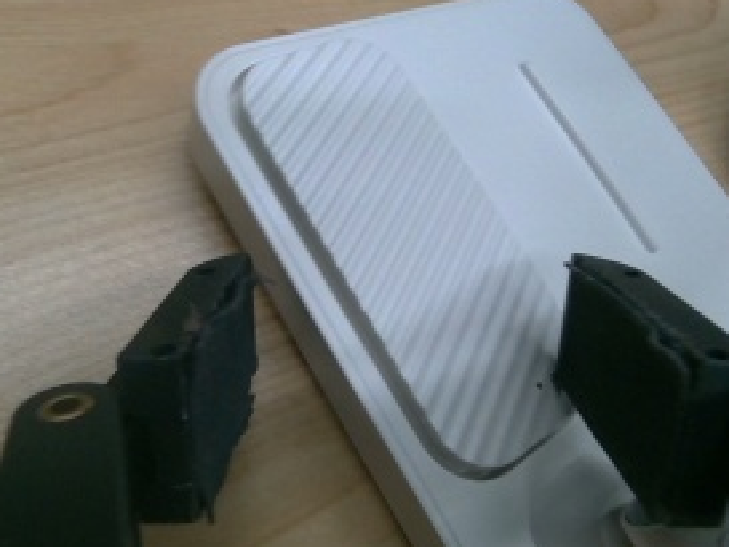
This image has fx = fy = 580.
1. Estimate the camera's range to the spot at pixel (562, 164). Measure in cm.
About 13.6 cm.
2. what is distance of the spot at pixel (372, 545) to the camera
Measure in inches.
About 4.2 in.
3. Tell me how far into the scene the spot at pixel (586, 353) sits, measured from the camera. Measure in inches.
About 3.5 in.
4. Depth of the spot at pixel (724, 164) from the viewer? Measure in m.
About 0.182 m.
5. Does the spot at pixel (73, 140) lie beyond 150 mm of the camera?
Nope.
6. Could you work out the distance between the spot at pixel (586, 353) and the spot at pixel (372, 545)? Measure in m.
About 0.053 m.
